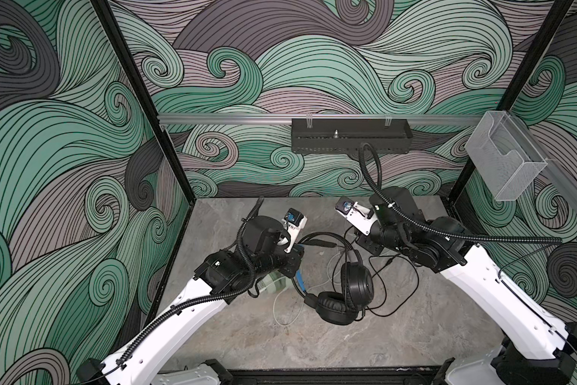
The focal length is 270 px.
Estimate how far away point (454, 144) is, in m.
1.093
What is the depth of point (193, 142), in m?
1.075
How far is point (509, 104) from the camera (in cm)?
91.8
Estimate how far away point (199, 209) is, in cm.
120.8
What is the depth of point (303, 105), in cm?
97.2
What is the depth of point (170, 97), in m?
0.940
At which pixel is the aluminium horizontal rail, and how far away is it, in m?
(169, 119), 0.968 m
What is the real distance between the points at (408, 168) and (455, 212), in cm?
33.0
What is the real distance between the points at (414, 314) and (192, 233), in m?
0.893
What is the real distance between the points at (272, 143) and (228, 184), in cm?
28.6
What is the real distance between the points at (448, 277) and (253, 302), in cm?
66.2
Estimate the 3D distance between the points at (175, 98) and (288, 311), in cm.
81.9
